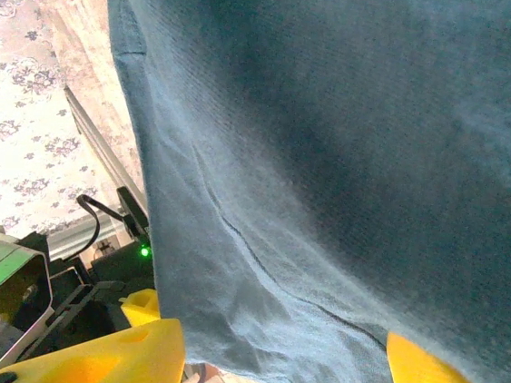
Input: Where's the cloth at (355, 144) relative to the claw, left or right?
A. right
B. left
Output: A
Input: Tell me how much farther the gripper must advance to line up with the cloth. Measure in mm. No need to be exact.
Output: 9 mm
